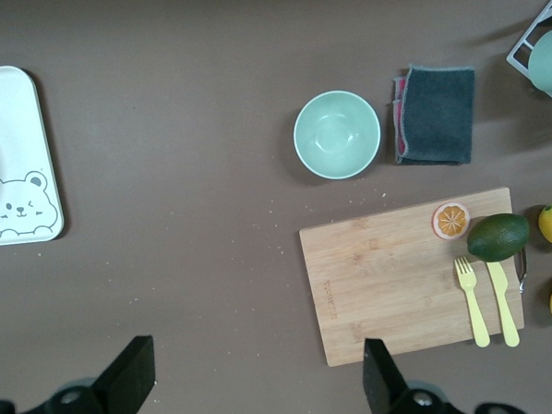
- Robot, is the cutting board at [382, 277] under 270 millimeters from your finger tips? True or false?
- false
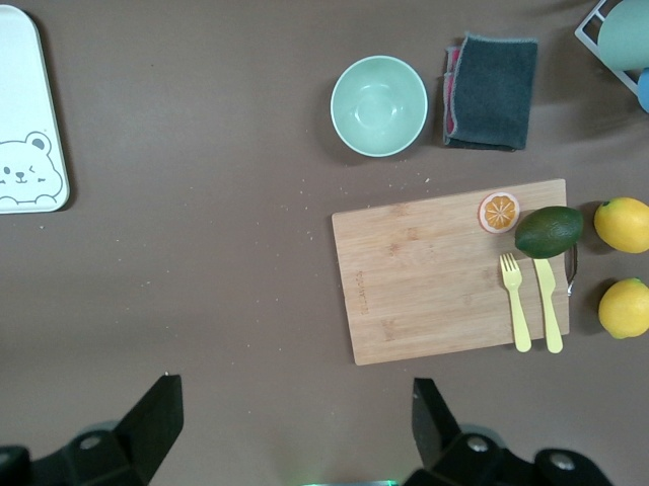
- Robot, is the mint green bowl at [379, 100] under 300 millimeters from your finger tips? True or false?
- false
